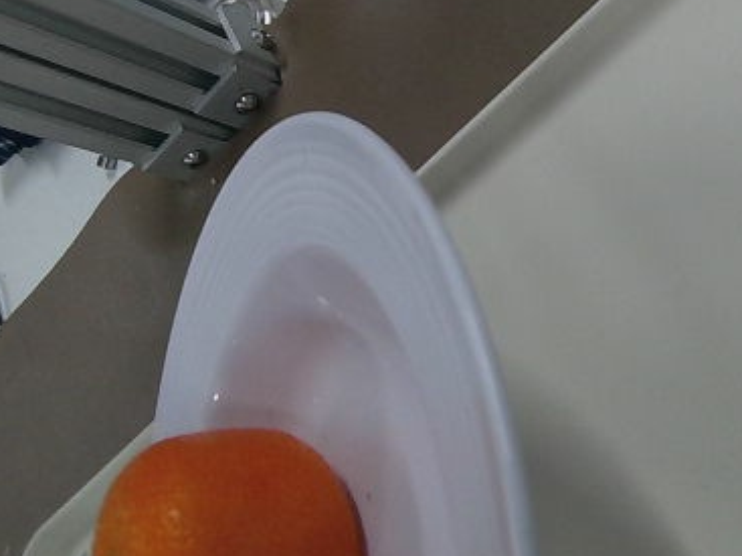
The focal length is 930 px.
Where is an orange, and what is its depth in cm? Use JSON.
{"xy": [225, 540], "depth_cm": 19.4}
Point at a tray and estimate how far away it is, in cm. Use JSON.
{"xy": [736, 284], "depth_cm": 23.8}
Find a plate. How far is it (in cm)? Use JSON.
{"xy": [350, 346], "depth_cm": 21.6}
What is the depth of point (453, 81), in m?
0.311
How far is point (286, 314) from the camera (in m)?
0.228
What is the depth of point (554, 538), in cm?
25.1
